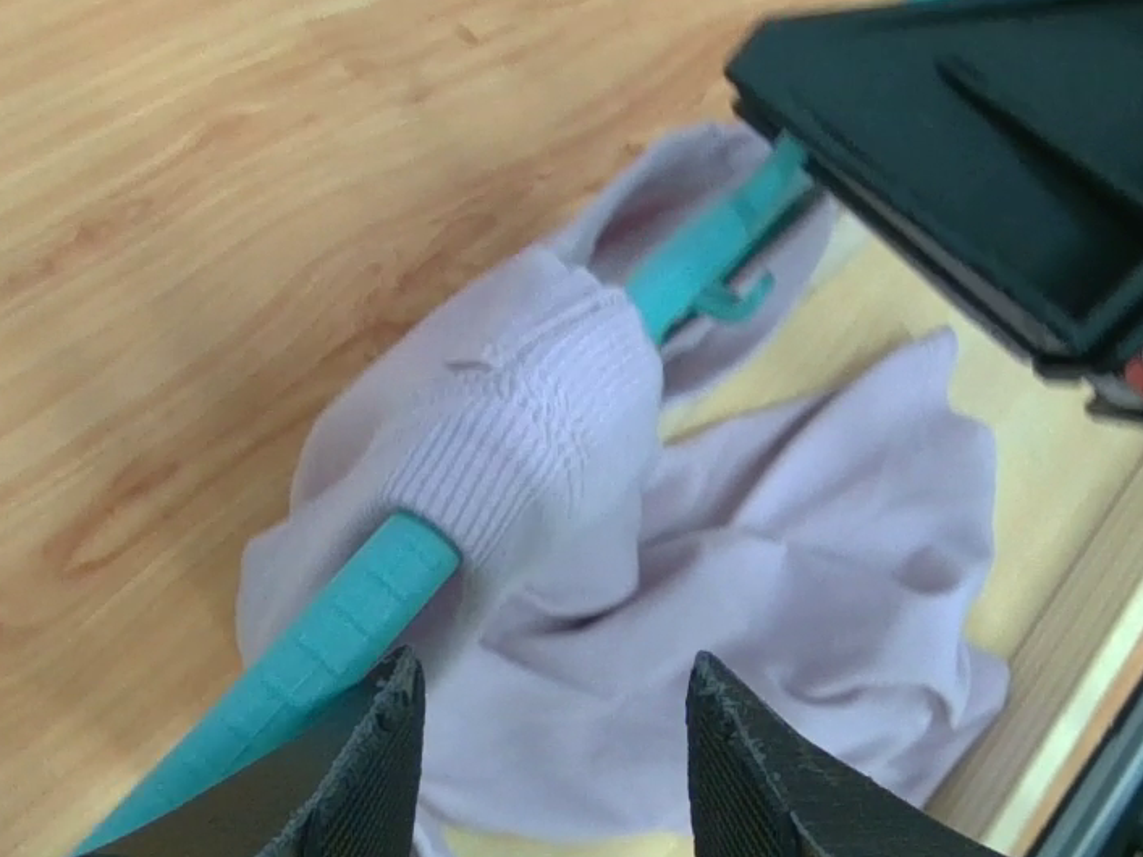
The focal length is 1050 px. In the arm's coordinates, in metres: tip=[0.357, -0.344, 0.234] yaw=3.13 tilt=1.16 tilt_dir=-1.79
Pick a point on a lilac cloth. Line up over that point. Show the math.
Lilac cloth: pixel (771, 544)
Spot straight below the gripper: (261, 744)
Error right in the image ≈ 0.183 m
Error up in the image ≈ 0.082 m
Image right, in the arm's axes = (cos(yaw), sin(yaw)) = (cos(3.13), sin(3.13)) = (-1.000, 0.012)
Image up, in the arm's axes = (-sin(yaw), cos(yaw)) = (-0.012, -1.000)
Move = error right * image right + error up * image up = 0.183 * (-1.000, 0.012) + 0.082 * (-0.012, -1.000) = (-0.184, -0.080) m
Goal = tip + move = (0.357, -0.344) + (-0.184, -0.080) = (0.173, -0.424) m
Distance to move = sqrt((-0.184)^2 + (-0.080)^2) = 0.201 m
Lined up to begin with (within 0.02 m)? 0.201 >= 0.02, so no
